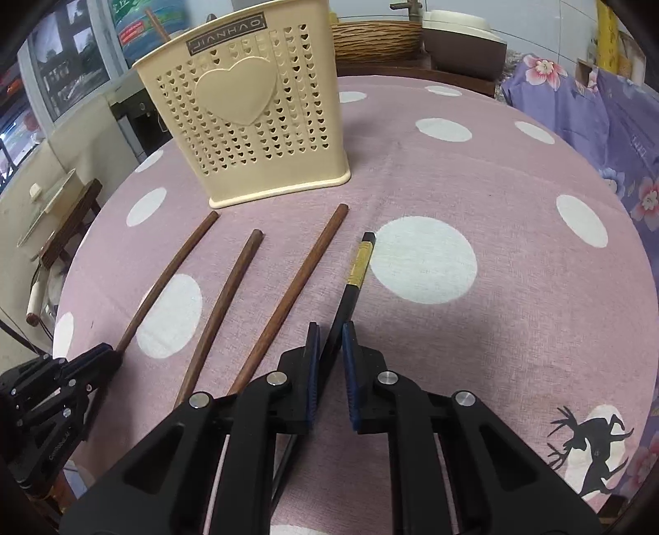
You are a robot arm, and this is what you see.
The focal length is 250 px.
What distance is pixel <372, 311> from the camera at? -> 13.6 centimetres
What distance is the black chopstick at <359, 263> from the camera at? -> 15.0 centimetres
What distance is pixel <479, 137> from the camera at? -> 23.5 centimetres
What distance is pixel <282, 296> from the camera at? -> 14.9 centimetres
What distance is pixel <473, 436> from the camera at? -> 4.8 centimetres
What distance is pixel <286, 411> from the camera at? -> 6.6 centimetres
